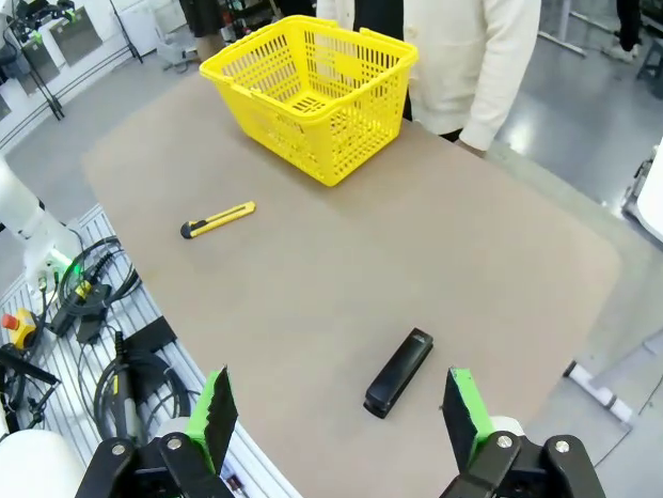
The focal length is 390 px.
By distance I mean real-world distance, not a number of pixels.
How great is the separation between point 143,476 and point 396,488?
0.414m

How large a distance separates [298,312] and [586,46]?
3.496 meters

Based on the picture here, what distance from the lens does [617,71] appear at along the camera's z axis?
229.2cm

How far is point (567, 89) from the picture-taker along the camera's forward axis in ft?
7.161

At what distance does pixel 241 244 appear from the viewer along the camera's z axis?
2.126ft

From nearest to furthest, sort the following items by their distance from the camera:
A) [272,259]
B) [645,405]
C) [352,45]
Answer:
[272,259]
[352,45]
[645,405]

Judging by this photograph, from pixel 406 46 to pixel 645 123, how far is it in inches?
98.26

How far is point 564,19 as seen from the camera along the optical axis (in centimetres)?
242.3

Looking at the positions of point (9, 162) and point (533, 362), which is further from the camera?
point (9, 162)

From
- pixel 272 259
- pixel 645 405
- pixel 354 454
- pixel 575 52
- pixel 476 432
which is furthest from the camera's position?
pixel 575 52

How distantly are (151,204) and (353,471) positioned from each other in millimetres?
636

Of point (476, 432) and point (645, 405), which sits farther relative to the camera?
point (645, 405)

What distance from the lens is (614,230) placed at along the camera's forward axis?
1.550 m

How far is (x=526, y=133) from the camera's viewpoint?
1.981m

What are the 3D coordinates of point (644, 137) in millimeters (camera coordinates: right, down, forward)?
(2039, -742, 1870)

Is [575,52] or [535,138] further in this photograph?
[575,52]

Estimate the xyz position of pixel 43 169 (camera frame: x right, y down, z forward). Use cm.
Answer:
(-247.0, -69.4, 263.5)

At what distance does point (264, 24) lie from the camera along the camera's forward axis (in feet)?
9.245

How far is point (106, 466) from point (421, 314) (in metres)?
0.488

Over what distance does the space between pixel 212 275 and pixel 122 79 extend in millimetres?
3664

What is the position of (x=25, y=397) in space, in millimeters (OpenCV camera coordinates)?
(-755, 358, 689)

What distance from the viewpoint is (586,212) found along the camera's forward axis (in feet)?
5.338

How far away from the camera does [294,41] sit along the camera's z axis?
76.4 centimetres
